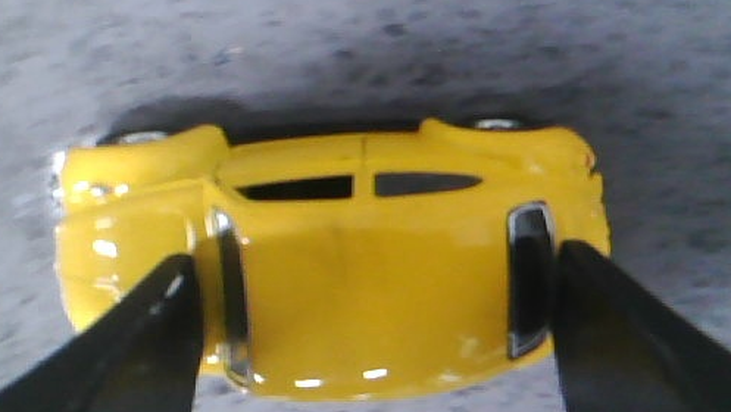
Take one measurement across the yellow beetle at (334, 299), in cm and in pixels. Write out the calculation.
True size ≈ 4.3 cm
Edges: (329, 134), (338, 399)
Apparent size = sqrt((338 - 329)^2 + (399 - 134)^2) = 265 px
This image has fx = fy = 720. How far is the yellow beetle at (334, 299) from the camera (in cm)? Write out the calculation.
Depth = focal length * true size / apparent size = 720 * 4.3 / 265 = 11.7 cm
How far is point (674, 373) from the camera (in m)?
0.08
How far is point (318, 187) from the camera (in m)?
0.12
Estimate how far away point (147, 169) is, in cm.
12.5
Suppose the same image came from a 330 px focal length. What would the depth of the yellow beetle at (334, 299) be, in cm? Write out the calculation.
Depth = focal length * true size / apparent size = 330 * 4.3 / 265 = 5.4 cm
